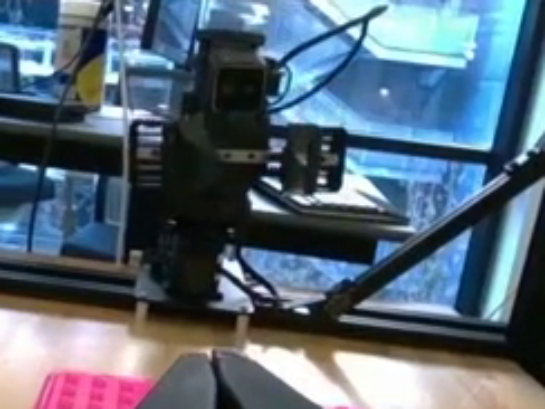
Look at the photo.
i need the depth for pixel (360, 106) 128.2 inches.
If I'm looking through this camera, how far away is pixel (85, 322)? 27.3 inches.
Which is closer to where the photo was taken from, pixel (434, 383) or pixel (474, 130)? Pixel (434, 383).
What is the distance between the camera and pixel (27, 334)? 25.2 inches.
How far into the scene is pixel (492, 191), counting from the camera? 30.5 inches.
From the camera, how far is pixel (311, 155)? 25.2 inches.
